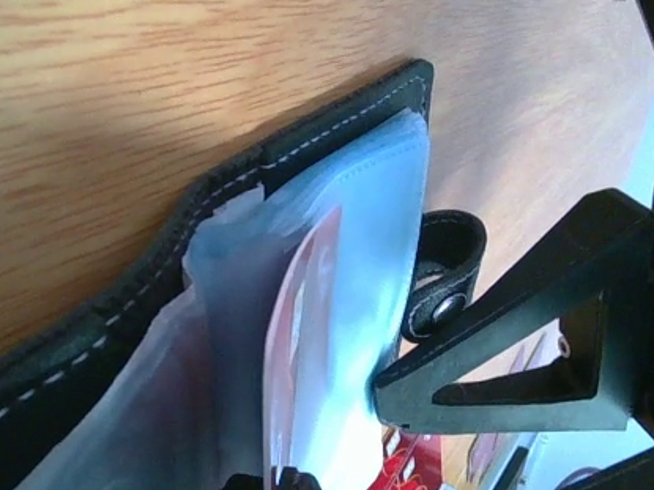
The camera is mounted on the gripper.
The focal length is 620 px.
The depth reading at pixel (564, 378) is 17.6 cm.
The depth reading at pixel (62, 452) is 6.9 cm.
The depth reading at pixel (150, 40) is 7.1 cm.
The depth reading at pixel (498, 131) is 20.3 cm.
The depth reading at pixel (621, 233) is 14.9 cm.
